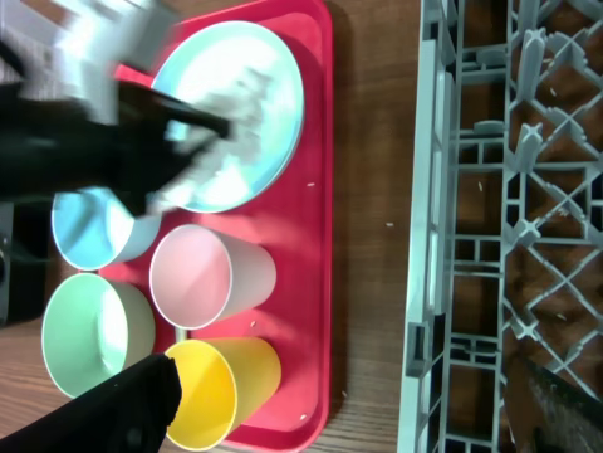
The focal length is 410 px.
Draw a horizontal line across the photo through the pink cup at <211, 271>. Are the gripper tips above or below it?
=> In the photo, the gripper tips are below the pink cup at <211, 271>.
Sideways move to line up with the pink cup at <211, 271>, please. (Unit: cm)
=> That's 10.9 centimeters left.
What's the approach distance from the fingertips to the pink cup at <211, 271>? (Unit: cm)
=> 22.7 centimeters ahead.
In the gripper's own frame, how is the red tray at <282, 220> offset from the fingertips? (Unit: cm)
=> Shift 5.2 centimeters left, 7.9 centimeters down and 26.6 centimeters forward.
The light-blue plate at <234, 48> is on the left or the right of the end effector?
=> Going by the photo, left.
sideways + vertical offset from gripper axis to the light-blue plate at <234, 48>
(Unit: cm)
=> Move 10.5 centimeters left and 6.4 centimeters up.
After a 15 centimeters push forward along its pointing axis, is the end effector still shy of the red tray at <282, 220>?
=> yep
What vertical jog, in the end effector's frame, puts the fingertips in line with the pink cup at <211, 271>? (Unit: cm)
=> The gripper's vertical error to the pink cup at <211, 271>, expressed in its own frame, is 10.8 centimeters down.
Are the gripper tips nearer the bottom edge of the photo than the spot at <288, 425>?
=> Nope.
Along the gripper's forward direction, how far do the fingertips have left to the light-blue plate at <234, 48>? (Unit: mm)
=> About 365 millimeters.
